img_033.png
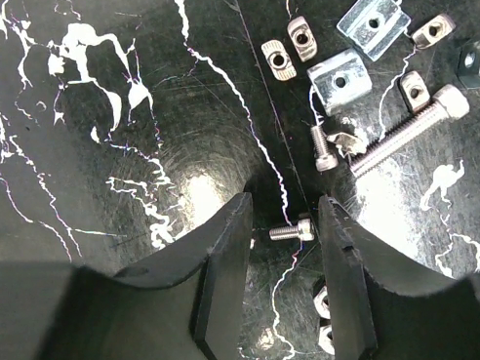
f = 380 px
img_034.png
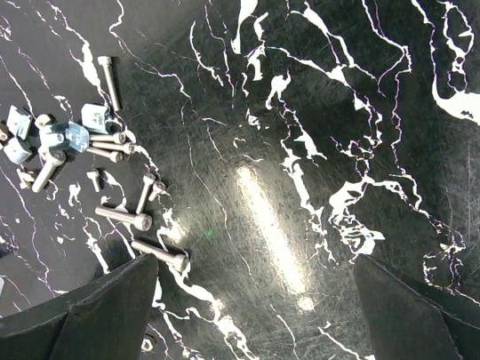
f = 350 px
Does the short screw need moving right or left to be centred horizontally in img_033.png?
left
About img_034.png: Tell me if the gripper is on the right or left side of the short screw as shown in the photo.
right
